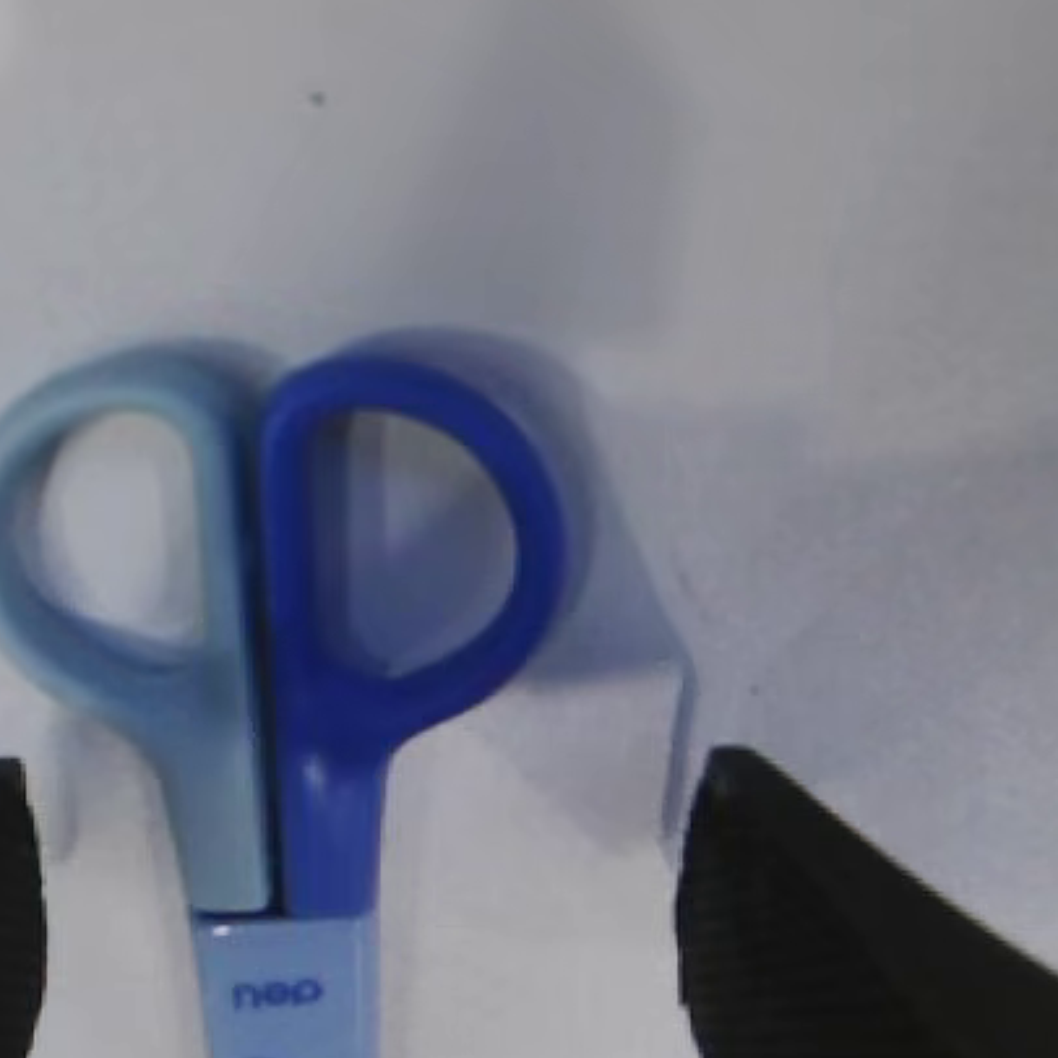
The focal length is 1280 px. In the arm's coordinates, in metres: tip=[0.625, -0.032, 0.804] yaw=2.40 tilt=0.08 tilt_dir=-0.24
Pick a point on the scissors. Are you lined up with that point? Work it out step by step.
Scissors: pixel (285, 624)
Spot straight below the gripper: (352, 791)
Gap right in the picture: about -0.005 m
Gap up in the picture: about 0.020 m
Picture right, in the arm's axes = (cos(yaw), sin(yaw)) = (cos(2.40), sin(2.40)) = (-0.737, 0.675)
Picture up, in the arm's axes = (-sin(yaw), cos(yaw)) = (-0.675, -0.737)
Move = gap right * picture right + gap up * picture up = -0.005 * (-0.737, 0.675) + 0.020 * (-0.675, -0.737) = (-0.010, -0.018) m
New position = tip + move = (0.625, -0.032) + (-0.010, -0.018) = (0.615, -0.050) m
Length of the move = sqrt((-0.010)^2 + (-0.018)^2) = 0.021 m
Lined up (within 0.02 m)? 0.021 >= 0.02, so no
